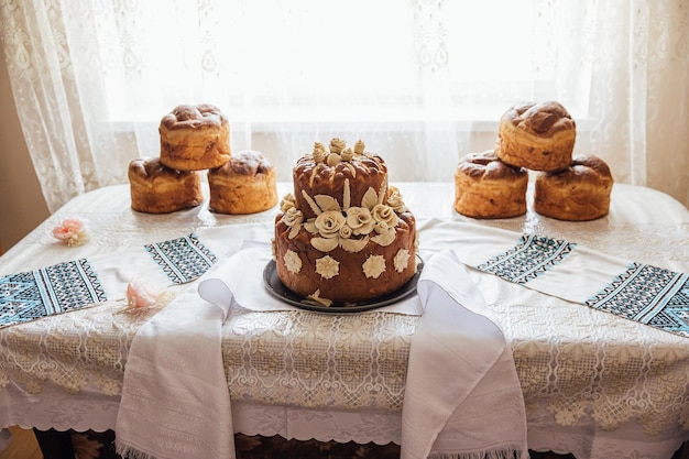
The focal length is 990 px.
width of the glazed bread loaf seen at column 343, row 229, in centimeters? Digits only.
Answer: 26.0
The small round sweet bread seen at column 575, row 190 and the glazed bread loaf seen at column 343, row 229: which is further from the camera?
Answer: small round sweet bread
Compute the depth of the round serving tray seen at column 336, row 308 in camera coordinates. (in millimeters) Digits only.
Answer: 1850
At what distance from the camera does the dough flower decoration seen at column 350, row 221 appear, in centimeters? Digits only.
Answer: 181.6
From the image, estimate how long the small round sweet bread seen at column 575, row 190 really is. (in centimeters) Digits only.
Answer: 18.9
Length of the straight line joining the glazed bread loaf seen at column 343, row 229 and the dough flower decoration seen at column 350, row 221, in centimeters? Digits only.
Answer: 2.0
